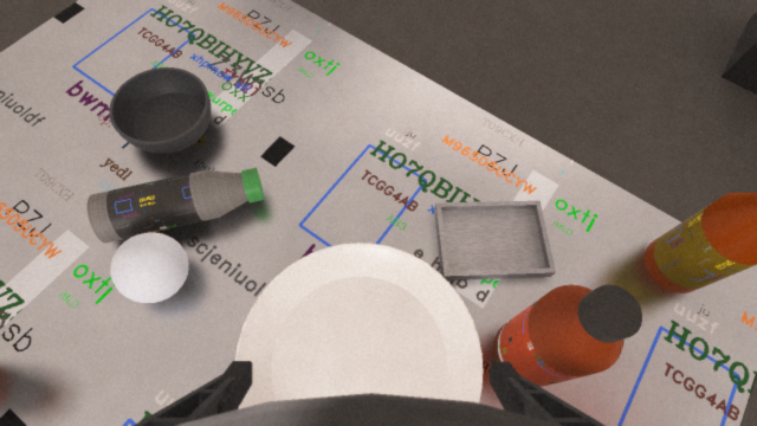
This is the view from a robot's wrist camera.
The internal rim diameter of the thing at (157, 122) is 9 centimetres.
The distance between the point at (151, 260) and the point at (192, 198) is 6 centimetres.
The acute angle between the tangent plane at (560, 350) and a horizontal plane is 62°.
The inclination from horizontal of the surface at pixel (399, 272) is 34°.
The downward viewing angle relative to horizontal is 64°.
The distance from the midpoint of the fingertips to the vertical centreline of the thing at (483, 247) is 19 centimetres.
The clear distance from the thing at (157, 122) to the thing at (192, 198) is 4 centimetres.
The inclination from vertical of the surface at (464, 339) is 52°.
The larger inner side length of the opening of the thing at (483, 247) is 9 centimetres.
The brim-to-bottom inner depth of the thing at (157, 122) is 3 centimetres.
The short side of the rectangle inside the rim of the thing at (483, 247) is 6 centimetres.
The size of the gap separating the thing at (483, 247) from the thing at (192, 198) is 16 centimetres.
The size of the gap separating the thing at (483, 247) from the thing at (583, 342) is 4 centimetres.
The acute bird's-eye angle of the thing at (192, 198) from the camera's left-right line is 16°.
